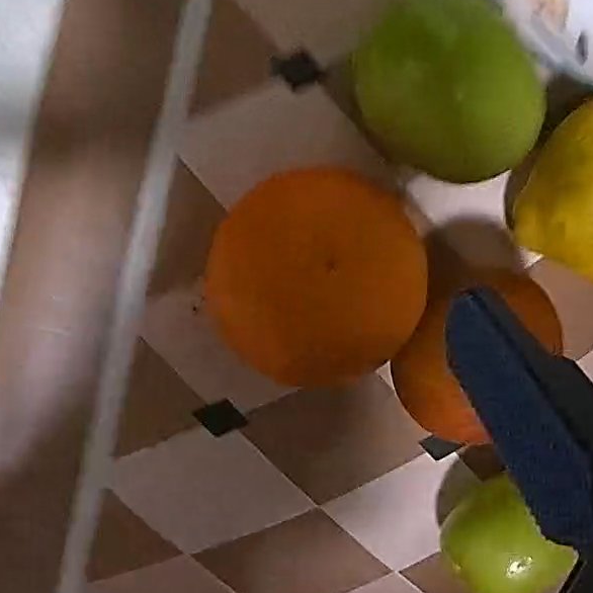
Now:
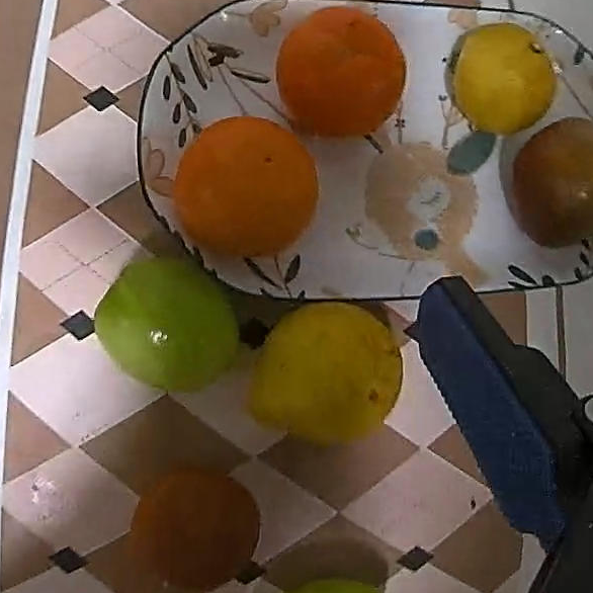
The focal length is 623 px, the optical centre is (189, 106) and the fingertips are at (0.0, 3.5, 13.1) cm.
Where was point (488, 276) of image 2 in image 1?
out of view
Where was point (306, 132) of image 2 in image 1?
out of view
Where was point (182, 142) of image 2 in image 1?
out of view
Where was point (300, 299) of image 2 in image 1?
out of view
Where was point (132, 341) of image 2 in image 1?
[411, 96]
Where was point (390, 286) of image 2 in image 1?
out of view
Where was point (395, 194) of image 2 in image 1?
out of view
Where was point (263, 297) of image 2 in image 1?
[562, 73]
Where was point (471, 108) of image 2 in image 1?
out of view
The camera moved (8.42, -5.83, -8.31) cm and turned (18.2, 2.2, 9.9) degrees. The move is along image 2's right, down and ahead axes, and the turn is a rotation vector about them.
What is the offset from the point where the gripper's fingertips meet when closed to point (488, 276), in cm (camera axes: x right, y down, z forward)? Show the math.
Same point in image 1: out of view, so can't triangulate
Depth by eye ≈ 26.9 cm
Right of the camera ≈ 14.5 cm
Down from the camera ≈ 8.2 cm
From the fingertips = (right, down, depth) - fingertips = (14.5, 8.2, 26.9) - (0.0, 3.5, 13.1) = (14.5, 4.7, 13.8) cm
Between the fingers? no
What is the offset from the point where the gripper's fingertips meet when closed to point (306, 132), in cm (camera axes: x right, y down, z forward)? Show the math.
Same point in image 1: out of view, so can't triangulate
Depth by eye ≈ 31.6 cm
Right of the camera = (x - centre x) · depth / focal length = (306 - 189) · 31.6 / 623 = 5.9 cm
Down from the camera = (y - centre y) · depth / focal length = (132 - 106) · 31.6 / 623 = 1.3 cm
From the fingertips = (right, down, depth) - fingertips = (5.9, 1.3, 31.6) - (0.0, 3.5, 13.1) = (5.9, -2.2, 18.5) cm
Between the fingers? no
